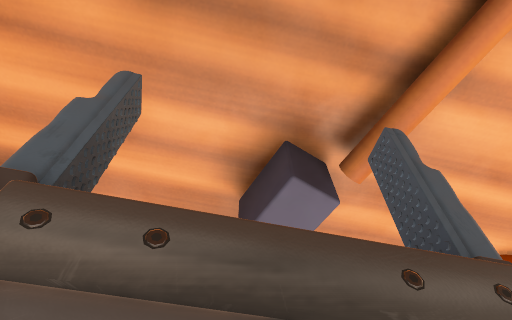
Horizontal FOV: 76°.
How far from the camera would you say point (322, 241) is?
0.221 feet

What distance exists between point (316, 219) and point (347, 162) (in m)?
0.039

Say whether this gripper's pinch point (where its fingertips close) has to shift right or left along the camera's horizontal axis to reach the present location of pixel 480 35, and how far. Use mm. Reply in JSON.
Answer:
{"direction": "right", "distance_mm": 103}

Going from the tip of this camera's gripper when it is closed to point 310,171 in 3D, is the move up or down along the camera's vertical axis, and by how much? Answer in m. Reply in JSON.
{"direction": "down", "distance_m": 0.025}

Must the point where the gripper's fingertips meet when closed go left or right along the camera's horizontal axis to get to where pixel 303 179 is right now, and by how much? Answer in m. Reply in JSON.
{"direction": "right", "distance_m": 0.023}

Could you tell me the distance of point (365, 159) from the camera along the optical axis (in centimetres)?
18.9

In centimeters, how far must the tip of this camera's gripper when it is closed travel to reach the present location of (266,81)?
5.0

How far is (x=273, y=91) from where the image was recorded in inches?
7.73

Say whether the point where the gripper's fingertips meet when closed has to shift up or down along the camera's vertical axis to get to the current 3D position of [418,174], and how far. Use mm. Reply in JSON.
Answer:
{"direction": "down", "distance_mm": 24}

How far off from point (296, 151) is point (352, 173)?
0.037 m

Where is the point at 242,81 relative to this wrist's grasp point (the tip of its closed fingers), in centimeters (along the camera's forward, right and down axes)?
(4.2, -1.2, -2.8)

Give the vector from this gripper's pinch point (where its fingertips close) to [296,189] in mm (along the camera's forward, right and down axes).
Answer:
(29, 19, 35)

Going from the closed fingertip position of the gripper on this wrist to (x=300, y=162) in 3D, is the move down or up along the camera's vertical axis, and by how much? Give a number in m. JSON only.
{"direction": "down", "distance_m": 0.020}

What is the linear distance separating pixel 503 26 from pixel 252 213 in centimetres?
15.9

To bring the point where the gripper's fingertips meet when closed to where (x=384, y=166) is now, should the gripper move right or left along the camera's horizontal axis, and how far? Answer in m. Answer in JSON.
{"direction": "right", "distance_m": 0.053}

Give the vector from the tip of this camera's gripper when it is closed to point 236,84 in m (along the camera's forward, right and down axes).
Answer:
(0.043, -0.015, -0.027)

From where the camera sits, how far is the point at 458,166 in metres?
0.223

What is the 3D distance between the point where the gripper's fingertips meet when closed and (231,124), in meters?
0.062

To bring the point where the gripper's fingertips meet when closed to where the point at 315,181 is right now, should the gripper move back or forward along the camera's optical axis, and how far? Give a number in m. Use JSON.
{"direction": "forward", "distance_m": 0.037}

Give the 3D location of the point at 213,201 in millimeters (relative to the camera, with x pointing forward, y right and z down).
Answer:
(248, -32, 32)
